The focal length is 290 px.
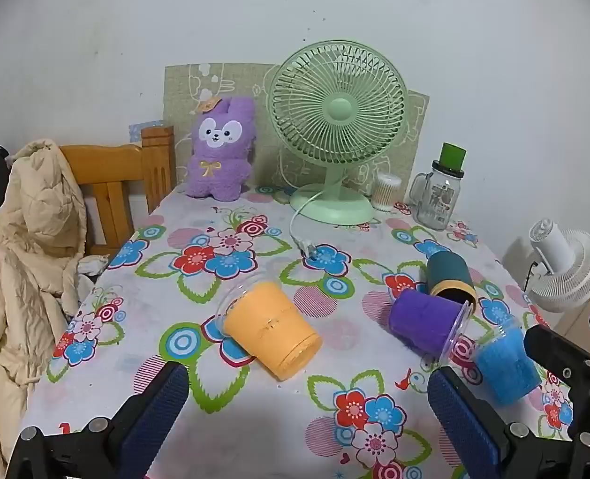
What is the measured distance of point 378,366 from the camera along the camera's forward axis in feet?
0.870

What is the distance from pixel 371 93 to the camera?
0.386 metres

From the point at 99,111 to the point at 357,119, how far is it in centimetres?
61.6

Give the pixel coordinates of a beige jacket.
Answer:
(17, 292)

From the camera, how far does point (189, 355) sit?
0.255 metres

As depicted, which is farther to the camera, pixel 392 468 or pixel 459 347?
pixel 459 347

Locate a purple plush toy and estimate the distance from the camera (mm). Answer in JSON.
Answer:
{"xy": [221, 151], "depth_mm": 535}

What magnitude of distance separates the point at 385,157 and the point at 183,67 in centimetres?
51.2

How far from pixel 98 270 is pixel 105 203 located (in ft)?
0.586

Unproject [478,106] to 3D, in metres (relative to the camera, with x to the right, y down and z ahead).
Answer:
(0.448, -0.357, 0.565)

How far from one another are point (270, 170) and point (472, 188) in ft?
1.754

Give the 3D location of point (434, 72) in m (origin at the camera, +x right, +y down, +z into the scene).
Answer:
(0.314, -0.405, 0.535)

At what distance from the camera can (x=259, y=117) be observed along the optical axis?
0.598 meters

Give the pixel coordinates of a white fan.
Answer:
(566, 268)

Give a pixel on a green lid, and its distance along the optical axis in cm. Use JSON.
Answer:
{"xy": [452, 158], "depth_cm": 51.2}

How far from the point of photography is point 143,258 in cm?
38.3

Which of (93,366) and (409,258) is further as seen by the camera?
(409,258)

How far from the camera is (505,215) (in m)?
0.711

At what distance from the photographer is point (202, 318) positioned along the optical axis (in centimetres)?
29.9

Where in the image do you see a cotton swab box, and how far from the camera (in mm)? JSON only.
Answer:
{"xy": [386, 191], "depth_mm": 606}

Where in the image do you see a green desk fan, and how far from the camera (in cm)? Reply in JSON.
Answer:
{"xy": [338, 128], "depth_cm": 41.3}

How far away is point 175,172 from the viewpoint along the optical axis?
0.637 m

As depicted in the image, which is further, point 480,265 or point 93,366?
point 480,265
